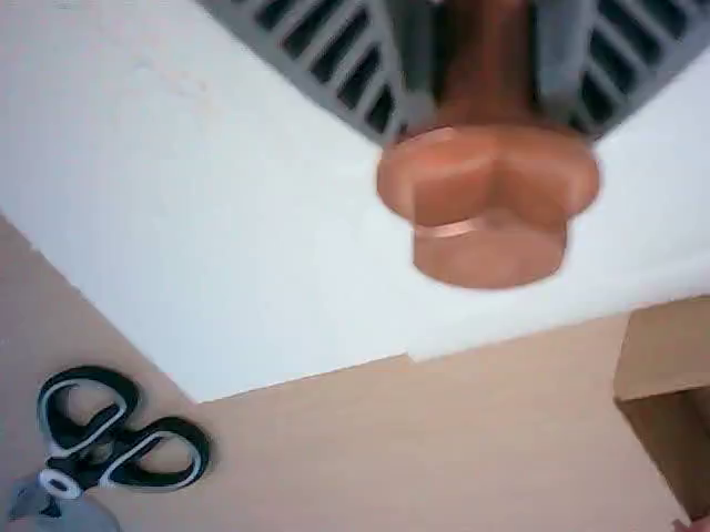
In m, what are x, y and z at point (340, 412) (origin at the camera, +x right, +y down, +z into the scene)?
(-0.002, 0.077, 0.252)

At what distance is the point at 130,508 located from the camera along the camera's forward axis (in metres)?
0.221

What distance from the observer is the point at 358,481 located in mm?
257

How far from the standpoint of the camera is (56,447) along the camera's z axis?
221mm

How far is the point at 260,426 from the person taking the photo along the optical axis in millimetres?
251

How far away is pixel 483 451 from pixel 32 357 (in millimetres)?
223

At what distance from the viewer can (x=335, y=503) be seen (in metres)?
0.253

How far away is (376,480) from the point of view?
0.850ft

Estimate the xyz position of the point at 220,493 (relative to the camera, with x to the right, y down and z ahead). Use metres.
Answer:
(-0.057, 0.110, 0.237)

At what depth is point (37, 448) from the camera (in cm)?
22.2

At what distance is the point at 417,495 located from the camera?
0.264m

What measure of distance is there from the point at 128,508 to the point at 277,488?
67mm

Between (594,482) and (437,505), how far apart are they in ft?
0.268

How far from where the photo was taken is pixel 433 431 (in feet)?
0.841

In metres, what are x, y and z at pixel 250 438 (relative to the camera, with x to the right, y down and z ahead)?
(-0.046, 0.088, 0.250)
